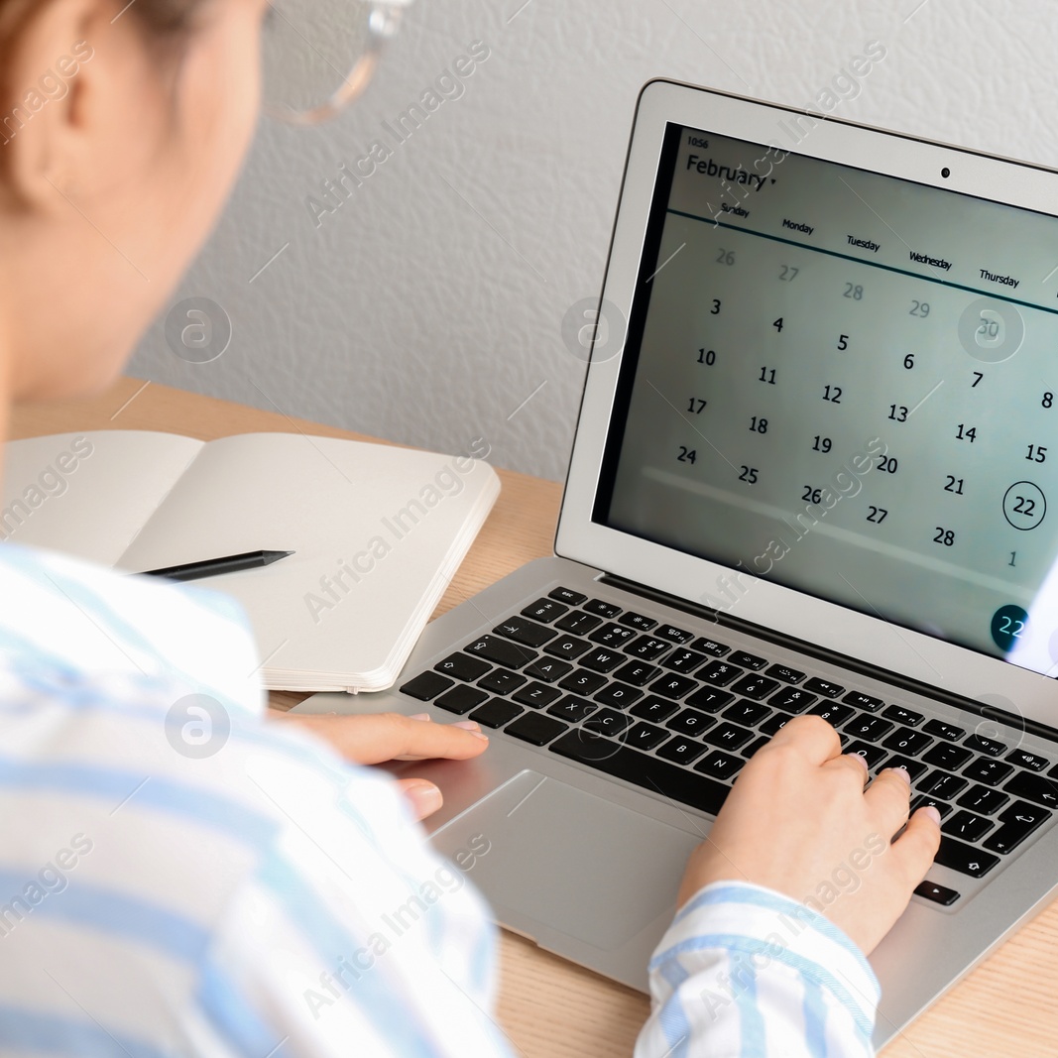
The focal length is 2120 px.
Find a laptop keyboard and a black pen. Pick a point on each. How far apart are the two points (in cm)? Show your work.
Laptop keyboard: at (726, 716), depth ≈ 83.0 cm
Black pen: at (219, 565), depth ≈ 90.7 cm
Difference in the image plane ≈ 22.7 cm
Depth difference = 90.7 - 83.0 = 7.7 cm
Distance = √(difference in the image plane² + depth difference²) = √(22.7² + 7.7²) = 24.0 cm
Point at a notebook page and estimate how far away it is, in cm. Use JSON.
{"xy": [332, 538], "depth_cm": 93.4}
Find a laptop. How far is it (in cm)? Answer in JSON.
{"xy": [862, 526], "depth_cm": 87.1}
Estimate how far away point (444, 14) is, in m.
1.237
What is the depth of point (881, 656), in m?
0.869
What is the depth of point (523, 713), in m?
0.832
